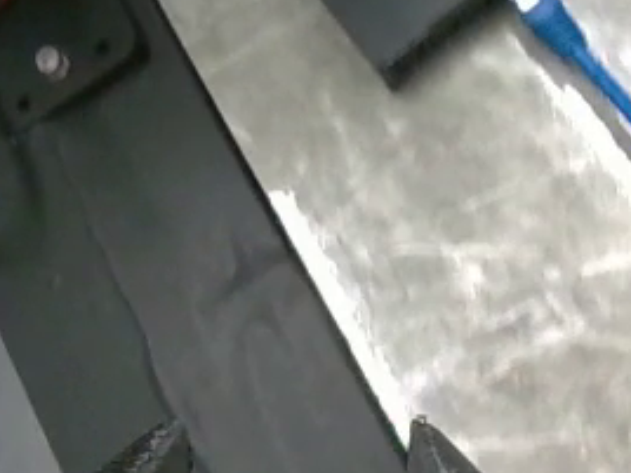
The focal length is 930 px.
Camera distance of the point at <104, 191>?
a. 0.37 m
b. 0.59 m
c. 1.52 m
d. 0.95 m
a
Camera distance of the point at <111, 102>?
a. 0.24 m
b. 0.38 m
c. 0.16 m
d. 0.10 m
b
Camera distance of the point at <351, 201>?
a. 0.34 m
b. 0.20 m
a
